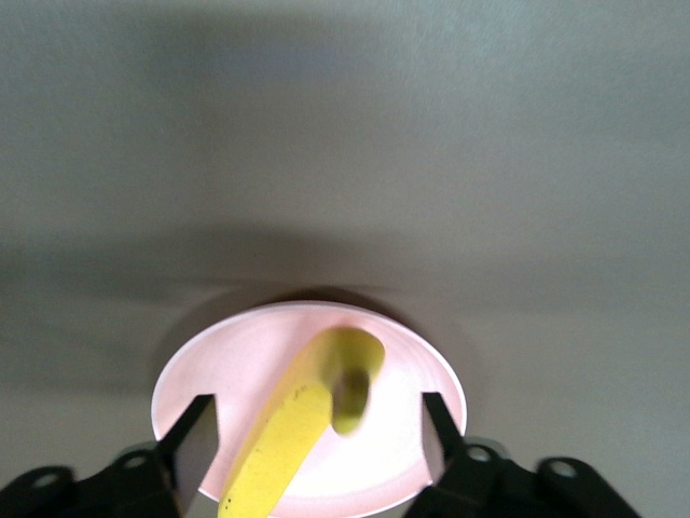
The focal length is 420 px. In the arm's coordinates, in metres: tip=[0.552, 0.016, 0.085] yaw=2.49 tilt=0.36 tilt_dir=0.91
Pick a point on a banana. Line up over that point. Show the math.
Banana: pixel (292, 432)
Spot straight below the gripper: (326, 305)
Error right in the picture ≈ -0.019 m
Error up in the picture ≈ -0.058 m
Picture right, in the arm's axes = (cos(yaw), sin(yaw)) = (cos(2.49), sin(2.49)) = (-0.795, 0.606)
Picture up, in the arm's axes = (-sin(yaw), cos(yaw)) = (-0.606, -0.795)
Move = error right * picture right + error up * picture up = -0.019 * (-0.795, 0.606) + (-0.058) * (-0.606, -0.795) = (0.050, 0.035) m
Target = tip + move = (0.552, 0.016) + (0.050, 0.035) = (0.602, 0.051) m
Length of the move = sqrt(0.050^2 + 0.035^2) = 0.061 m
Lined up already (within 0.02 m)? 0.061 >= 0.02, so no
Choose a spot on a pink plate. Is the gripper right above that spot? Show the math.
Pink plate: pixel (216, 366)
Spot straight below the gripper: (326, 305)
Error right in the picture ≈ -0.068 m
Error up in the picture ≈ -0.046 m
Picture right, in the arm's axes = (cos(yaw), sin(yaw)) = (cos(2.49), sin(2.49)) = (-0.795, 0.606)
Picture up, in the arm's axes = (-sin(yaw), cos(yaw)) = (-0.606, -0.795)
Move = error right * picture right + error up * picture up = -0.068 * (-0.795, 0.606) + (-0.046) * (-0.606, -0.795) = (0.082, -0.005) m
Target = tip + move = (0.552, 0.016) + (0.082, -0.005) = (0.634, 0.011) m
Length of the move = sqrt(0.082^2 + (-0.005)^2) = 0.082 m
Lined up (within 0.02 m)? 0.082 >= 0.02, so no
